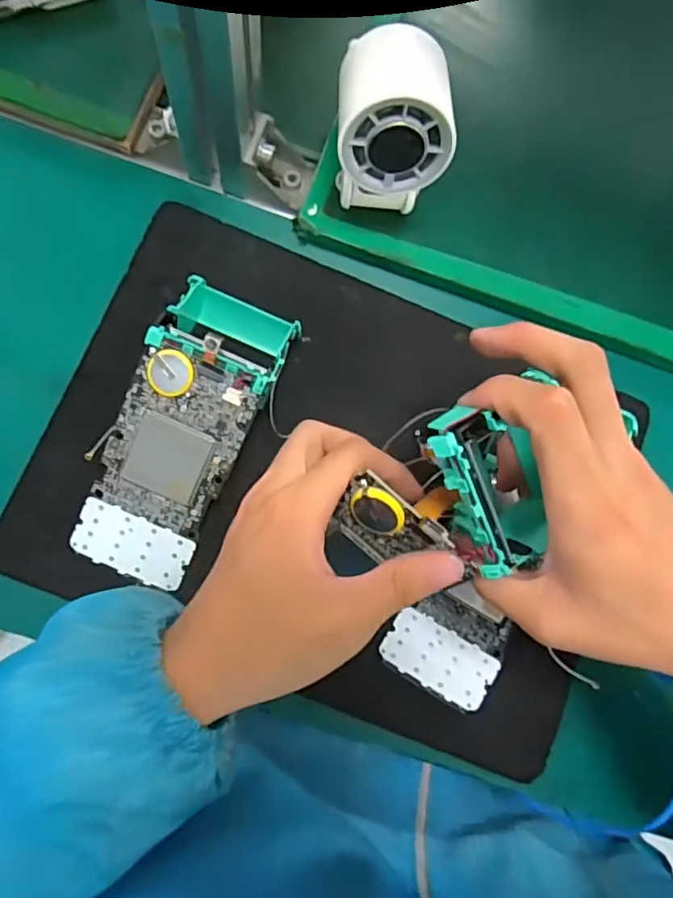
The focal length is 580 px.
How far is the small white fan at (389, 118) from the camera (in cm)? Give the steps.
Edges: (398, 22), (395, 211)
True size ≈ 10.9 cm
Size in the image = √((398 − 395)² + (211 − 22)²) = 189 px
Depth = focal length × true size ÷ size in the image = 580 × 10.9 ÷ 189 = 33.4 cm
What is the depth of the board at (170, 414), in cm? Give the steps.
Edges: (239, 300), (108, 568)
True size ≈ 16.8 cm
Size in the image = √((239 − 108)² + (568 − 300)²) = 298 px
Depth = focal length × true size ÷ size in the image = 580 × 16.8 ÷ 298 = 32.7 cm
